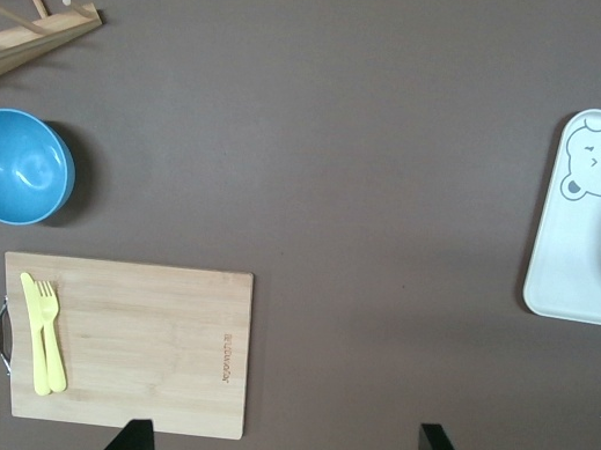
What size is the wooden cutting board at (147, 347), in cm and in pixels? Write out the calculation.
True size ≈ 32.7 cm
Endpoints: (11, 335), (247, 356)
Size in pixels = √((247 − 11)² + (356 − 335)²) = 237 px
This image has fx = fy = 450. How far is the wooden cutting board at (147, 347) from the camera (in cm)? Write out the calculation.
Distance from the camera = focal length × true size ÷ size in pixels = 450 × 32.7 ÷ 237 = 62.1 cm
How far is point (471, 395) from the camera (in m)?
0.628
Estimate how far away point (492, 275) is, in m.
0.597
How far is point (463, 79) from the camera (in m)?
0.552
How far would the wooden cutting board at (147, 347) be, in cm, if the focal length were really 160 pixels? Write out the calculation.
Distance from the camera = focal length × true size ÷ size in pixels = 160 × 32.7 ÷ 237 = 22.1 cm
